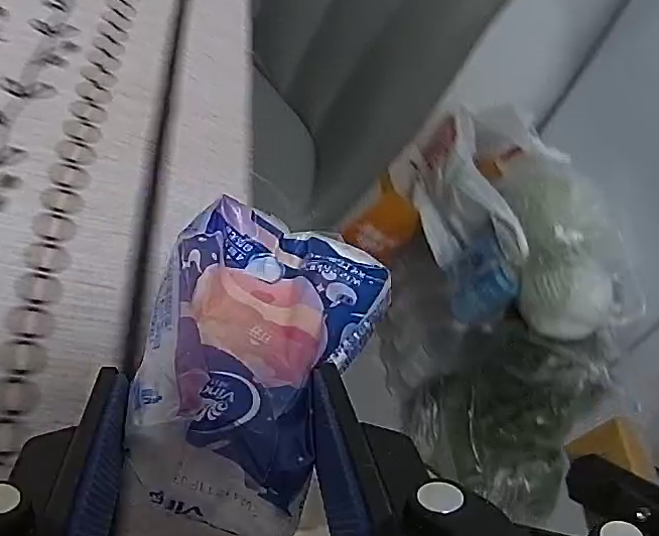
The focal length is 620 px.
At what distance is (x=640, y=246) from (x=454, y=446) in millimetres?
432

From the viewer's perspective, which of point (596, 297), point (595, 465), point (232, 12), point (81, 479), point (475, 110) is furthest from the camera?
point (475, 110)

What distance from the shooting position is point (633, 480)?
0.195 meters

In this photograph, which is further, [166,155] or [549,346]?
[549,346]

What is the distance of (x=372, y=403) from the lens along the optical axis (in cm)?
109.9

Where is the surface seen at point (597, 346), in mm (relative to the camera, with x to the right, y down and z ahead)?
(410, 121, 877)

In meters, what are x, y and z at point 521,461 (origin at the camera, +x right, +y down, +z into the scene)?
(0.310, 0.303, 0.912)

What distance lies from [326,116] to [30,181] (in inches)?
22.19

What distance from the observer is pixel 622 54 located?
0.955m

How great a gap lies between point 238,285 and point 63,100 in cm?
13.5

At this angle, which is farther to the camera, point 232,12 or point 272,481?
point 232,12

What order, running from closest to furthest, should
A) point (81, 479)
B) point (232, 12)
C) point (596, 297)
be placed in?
point (81, 479)
point (232, 12)
point (596, 297)

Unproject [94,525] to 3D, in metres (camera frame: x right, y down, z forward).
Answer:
(-0.032, 0.038, 0.080)

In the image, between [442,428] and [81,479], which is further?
[442,428]

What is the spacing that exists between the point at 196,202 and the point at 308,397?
0.110 metres

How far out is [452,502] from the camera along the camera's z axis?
0.079 metres

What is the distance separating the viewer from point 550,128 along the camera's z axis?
3.721 feet

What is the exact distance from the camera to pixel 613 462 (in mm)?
208

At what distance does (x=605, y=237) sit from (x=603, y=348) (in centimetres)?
16.4

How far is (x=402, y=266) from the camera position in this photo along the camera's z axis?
113.4cm

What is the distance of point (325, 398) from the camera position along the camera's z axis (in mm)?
110

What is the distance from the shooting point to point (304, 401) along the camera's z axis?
119 mm

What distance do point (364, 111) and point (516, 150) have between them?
17.19 inches
